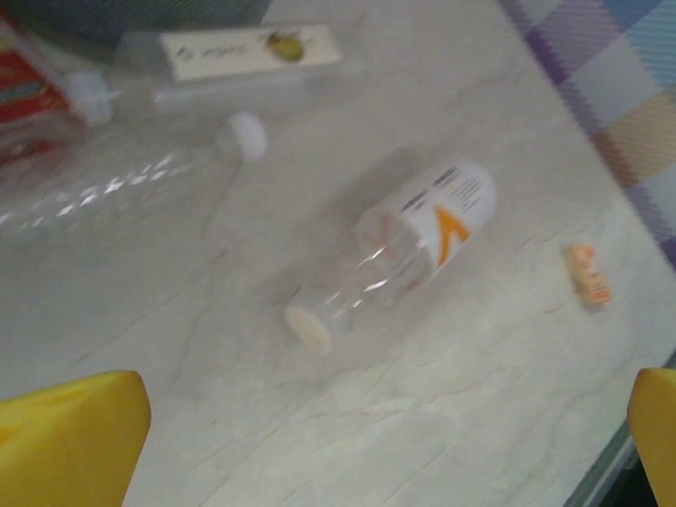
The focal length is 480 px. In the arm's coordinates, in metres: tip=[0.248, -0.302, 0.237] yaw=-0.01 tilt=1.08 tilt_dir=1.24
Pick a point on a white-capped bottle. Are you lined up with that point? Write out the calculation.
White-capped bottle: at (408, 237)
Going straight down, the gripper lands at: (182, 463)
Gap right in the image ≈ 0.104 m
Gap up in the image ≈ 0.131 m
Image right, in the arm's axes = (cos(yaw), sin(yaw)) = (cos(-0.01), sin(-0.01)) = (1.000, -0.010)
Image up, in the arm's axes = (-sin(yaw), cos(yaw)) = (0.010, 1.000)
Move = gap right × image right + gap up × image up = 0.104 × (1.000, -0.010) + 0.131 × (0.010, 1.000) = (0.105, 0.130) m
New position = tip + move = (0.248, -0.302) + (0.105, 0.130) = (0.353, -0.172) m
Distance to move = √(0.105² + 0.130²) = 0.167 m
Lined up (within 0.02 m)? 0.167 ≥ 0.02, so no
